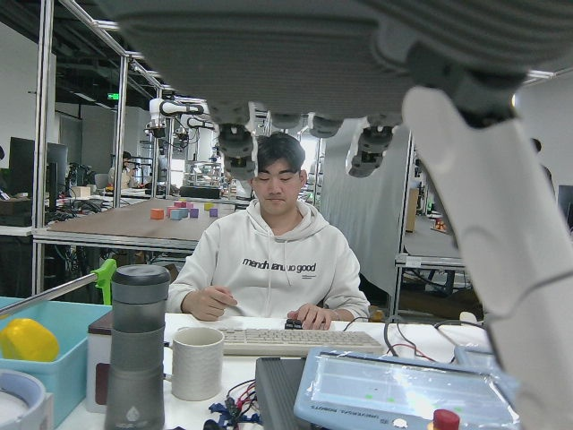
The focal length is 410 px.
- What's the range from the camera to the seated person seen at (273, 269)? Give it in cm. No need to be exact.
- Roughly 131 centimetres
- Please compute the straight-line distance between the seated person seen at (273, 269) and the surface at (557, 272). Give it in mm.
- Roughly 1255 millimetres
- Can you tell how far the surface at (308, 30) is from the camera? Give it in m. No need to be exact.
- Roughly 0.08 metres
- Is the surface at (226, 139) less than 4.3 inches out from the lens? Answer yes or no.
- No
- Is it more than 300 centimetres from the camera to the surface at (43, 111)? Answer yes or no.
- No
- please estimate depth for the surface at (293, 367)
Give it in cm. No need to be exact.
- Roughly 68 centimetres
